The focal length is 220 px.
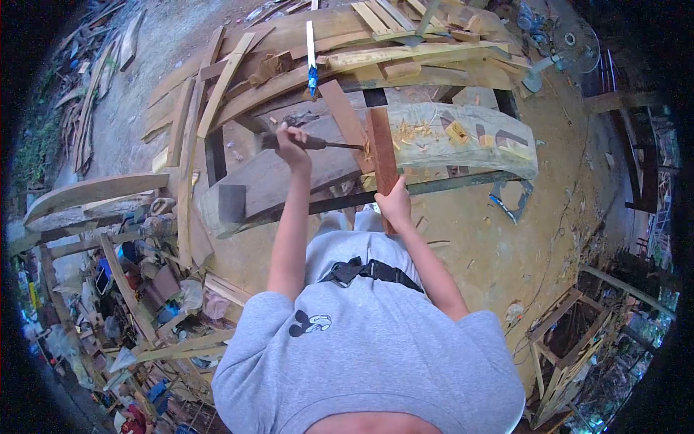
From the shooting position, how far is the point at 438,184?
0.60 m

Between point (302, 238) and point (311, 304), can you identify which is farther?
point (302, 238)

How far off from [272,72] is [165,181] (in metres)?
1.34

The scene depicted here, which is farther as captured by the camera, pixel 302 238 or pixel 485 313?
pixel 302 238

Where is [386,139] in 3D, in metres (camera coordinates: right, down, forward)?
(0.084, -0.186, 0.458)

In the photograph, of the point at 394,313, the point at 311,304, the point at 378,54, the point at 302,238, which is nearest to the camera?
the point at 394,313

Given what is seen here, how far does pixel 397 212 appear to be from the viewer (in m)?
0.45

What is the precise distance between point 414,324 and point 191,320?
1692 mm

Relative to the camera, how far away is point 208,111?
0.52 metres

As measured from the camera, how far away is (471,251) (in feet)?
4.19

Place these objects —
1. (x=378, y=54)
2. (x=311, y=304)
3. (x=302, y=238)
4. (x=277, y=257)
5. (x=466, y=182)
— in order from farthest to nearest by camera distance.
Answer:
(x=466, y=182), (x=378, y=54), (x=302, y=238), (x=277, y=257), (x=311, y=304)

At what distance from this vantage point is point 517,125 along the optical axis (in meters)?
0.52

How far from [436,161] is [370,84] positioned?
0.964 ft

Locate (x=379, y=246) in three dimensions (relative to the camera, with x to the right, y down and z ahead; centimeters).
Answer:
(6.2, 4.3, 43.1)

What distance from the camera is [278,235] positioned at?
14.94 inches

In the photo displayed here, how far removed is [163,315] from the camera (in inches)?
36.08

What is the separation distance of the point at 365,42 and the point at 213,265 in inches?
58.36

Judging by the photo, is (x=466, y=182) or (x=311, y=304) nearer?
(x=311, y=304)

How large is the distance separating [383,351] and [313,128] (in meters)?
0.48

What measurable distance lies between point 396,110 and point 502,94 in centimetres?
51.5

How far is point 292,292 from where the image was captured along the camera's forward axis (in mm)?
353

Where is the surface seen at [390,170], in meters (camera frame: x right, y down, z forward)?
(0.095, -0.120, 0.476)

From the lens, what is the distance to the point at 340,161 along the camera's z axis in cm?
50.9
